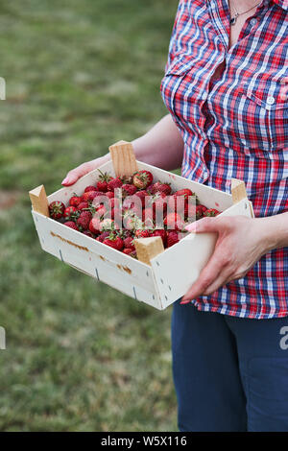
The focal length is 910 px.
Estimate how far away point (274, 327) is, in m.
1.462
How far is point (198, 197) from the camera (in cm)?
146.7
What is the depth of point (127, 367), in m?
2.129
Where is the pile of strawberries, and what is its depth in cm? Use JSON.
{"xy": [130, 210], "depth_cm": 146.1}
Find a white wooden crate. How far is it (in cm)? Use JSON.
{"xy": [126, 267], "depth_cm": 135.2}
